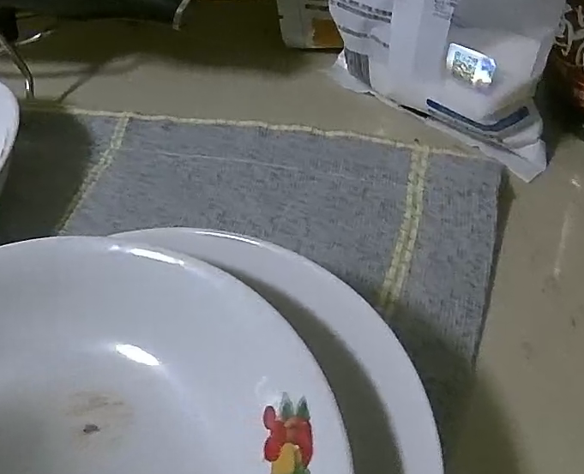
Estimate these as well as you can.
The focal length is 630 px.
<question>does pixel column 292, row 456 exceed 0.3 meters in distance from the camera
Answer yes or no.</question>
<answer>No</answer>
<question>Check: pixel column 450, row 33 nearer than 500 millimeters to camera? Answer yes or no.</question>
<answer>Yes</answer>
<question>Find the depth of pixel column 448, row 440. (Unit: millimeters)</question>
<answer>I'd estimate 180 millimeters.</answer>
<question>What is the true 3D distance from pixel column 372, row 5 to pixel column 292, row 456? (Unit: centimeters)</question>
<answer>~19 centimeters</answer>
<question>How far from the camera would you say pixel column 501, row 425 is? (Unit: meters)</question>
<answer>Around 0.18 meters.</answer>
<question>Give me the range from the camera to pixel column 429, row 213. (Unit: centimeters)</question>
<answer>It's 24 centimeters away.</answer>
